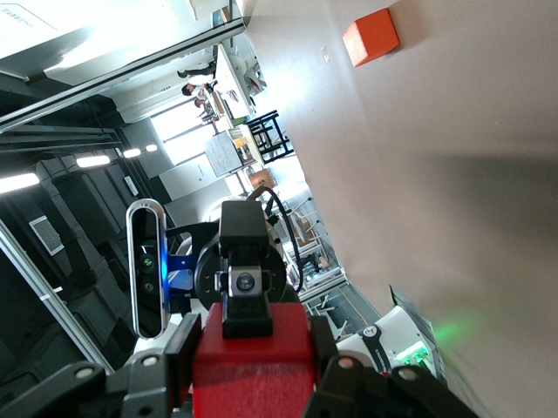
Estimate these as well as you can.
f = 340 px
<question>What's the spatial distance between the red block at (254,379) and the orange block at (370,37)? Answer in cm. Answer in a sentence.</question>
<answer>The distance from the red block at (254,379) to the orange block at (370,37) is 42.7 cm.</answer>
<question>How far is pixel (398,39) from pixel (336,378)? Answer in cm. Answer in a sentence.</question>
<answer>A straight line from pixel (398,39) to pixel (336,378) would be 44.4 cm long.</answer>
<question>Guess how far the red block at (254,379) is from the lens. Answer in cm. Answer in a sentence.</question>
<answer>The distance from the camera to the red block at (254,379) comes out to 13.1 cm.</answer>
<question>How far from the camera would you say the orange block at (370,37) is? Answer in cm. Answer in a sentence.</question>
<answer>By my estimate, the orange block at (370,37) is 42.3 cm from the camera.</answer>
